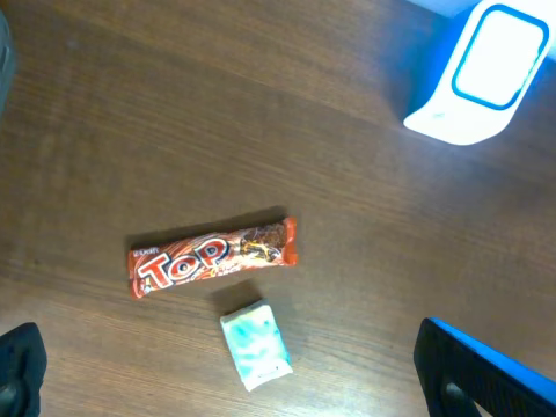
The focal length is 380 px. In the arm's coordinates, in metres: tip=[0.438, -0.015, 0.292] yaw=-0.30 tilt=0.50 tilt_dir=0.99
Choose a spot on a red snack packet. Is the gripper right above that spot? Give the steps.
Red snack packet: pixel (199, 258)
Spot straight below the gripper: (188, 249)
Gap right in the image ≈ 0.011 m
Gap up in the image ≈ -0.010 m
Image right, in the arm's axes = (cos(yaw), sin(yaw)) = (cos(-0.30), sin(-0.30)) = (0.955, -0.296)
Image up, in the arm's axes = (-sin(yaw), cos(yaw)) = (0.296, 0.955)
Move = gap right * image right + gap up * image up = 0.011 * (0.955, -0.296) + (-0.010) * (0.296, 0.955) = (0.008, -0.013) m
Target = tip + move = (0.438, -0.015) + (0.008, -0.013) = (0.446, -0.028) m
Length of the move = sqrt(0.008^2 + (-0.013)^2) = 0.015 m
Lined up (within 0.02 m)? 0.015 < 0.02, so yes
